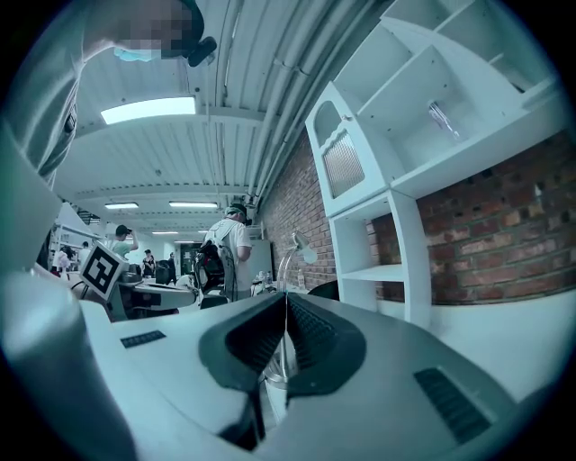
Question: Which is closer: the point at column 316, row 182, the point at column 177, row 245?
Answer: the point at column 316, row 182

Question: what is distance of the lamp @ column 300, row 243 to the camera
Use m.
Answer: around 0.438m

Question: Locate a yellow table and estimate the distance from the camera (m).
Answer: yellow table not found

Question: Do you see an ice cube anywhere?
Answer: no

